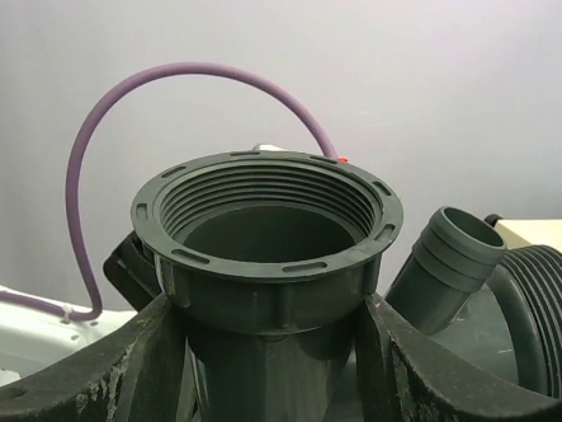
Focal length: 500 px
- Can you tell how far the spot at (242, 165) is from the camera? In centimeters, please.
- ~14.9 cm
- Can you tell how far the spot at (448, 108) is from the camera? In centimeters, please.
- ~62.1 cm
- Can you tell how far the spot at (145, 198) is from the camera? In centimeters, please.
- ~13.1 cm
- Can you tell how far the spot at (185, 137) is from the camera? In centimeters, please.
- ~61.8 cm
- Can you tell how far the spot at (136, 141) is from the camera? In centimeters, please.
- ~61.6 cm
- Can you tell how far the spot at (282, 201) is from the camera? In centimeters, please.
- ~15.4 cm
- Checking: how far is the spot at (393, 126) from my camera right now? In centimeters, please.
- ~62.6 cm
